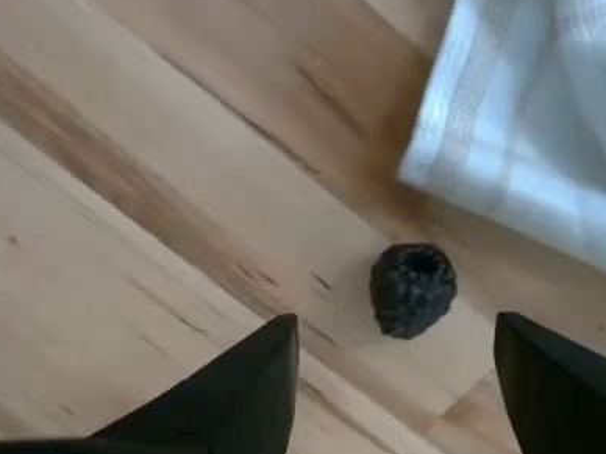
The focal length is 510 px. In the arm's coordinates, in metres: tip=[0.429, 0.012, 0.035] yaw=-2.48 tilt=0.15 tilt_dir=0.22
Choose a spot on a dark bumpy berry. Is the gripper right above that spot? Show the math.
Dark bumpy berry: pixel (411, 290)
Spot straight below the gripper: (407, 299)
Error right in the picture ≈ 0.000 m
Error up in the picture ≈ 0.002 m
Picture right, in the arm's axes = (cos(yaw), sin(yaw)) = (cos(-2.48), sin(-2.48)) = (-0.789, -0.614)
Picture up, in the arm's axes = (-sin(yaw), cos(yaw)) = (0.614, -0.789)
Move = error right * picture right + error up * picture up = 0.000 * (-0.789, -0.614) + 0.002 * (0.614, -0.789) = (0.001, -0.002) m
Goal = tip + move = (0.429, 0.012) + (0.001, -0.002) = (0.430, 0.010) m
Distance to move = sqrt(0.001^2 + (-0.002)^2) = 0.002 m
Lined up (within 0.02 m)? 0.002 < 0.02, so yes
